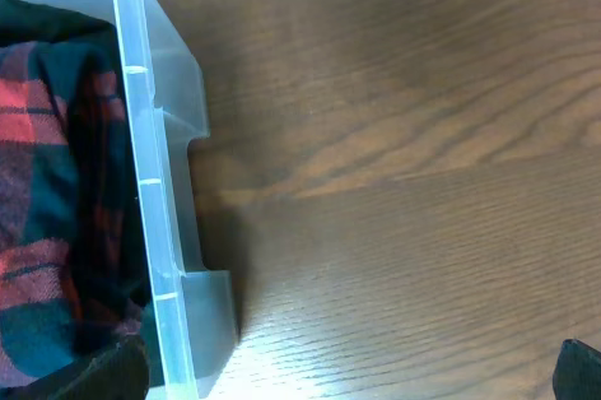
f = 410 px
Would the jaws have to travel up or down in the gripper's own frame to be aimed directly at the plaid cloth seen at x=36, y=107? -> It's up in the gripper's frame.
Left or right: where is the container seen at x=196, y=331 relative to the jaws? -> Left.
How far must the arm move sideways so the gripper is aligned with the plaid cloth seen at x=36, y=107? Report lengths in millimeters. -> From here, 174mm to the left.
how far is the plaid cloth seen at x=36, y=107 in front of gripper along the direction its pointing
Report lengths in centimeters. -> 15.7cm from the fingertips.
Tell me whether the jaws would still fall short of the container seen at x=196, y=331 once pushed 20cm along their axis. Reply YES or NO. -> NO
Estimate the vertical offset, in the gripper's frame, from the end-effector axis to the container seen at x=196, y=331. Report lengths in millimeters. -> Shift 63mm down.
